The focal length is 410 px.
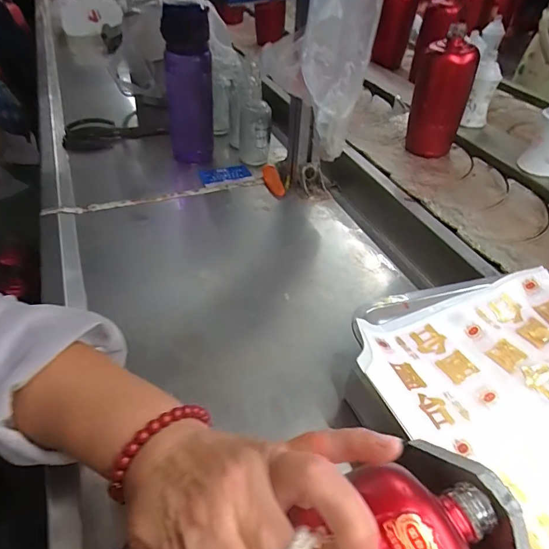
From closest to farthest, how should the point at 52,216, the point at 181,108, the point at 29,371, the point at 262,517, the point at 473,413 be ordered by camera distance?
the point at 262,517 < the point at 29,371 < the point at 473,413 < the point at 52,216 < the point at 181,108

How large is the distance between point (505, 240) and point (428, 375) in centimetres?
30.3

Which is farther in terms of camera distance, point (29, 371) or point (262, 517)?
point (29, 371)

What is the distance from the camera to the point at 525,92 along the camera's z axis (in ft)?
3.33

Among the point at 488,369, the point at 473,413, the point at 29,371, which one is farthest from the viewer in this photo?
the point at 488,369

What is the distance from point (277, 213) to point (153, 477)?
475 mm

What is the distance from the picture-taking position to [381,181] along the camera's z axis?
629 mm

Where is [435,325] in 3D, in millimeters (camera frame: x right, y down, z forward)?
(154, 49, 392)

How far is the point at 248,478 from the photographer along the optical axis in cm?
17.9

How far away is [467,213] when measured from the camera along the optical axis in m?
0.58

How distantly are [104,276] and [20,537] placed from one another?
1.290ft

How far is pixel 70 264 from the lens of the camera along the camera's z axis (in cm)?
61.9

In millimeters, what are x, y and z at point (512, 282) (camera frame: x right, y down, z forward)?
(253, 8, 436)

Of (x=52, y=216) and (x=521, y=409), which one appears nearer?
(x=521, y=409)

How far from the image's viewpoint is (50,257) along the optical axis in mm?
597

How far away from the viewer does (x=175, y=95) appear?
0.74 m

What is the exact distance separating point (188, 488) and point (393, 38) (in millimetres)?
1117

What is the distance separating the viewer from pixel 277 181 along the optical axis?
673 millimetres

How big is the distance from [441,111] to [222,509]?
65.4cm

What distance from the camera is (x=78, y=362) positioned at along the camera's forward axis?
0.27 meters

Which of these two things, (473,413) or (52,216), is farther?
(52,216)

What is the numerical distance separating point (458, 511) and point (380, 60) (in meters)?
1.05

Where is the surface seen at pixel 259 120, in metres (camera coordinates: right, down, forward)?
(-0.026, -0.261, 0.690)
